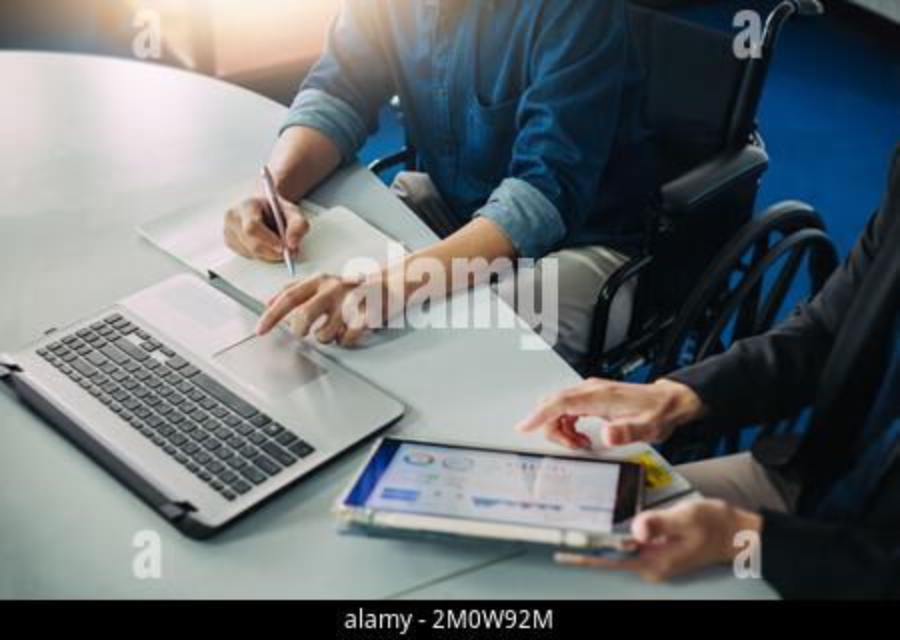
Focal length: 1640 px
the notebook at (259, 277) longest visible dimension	0.29 meters
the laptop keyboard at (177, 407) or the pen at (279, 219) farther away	The pen
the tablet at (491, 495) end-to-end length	0.25 meters
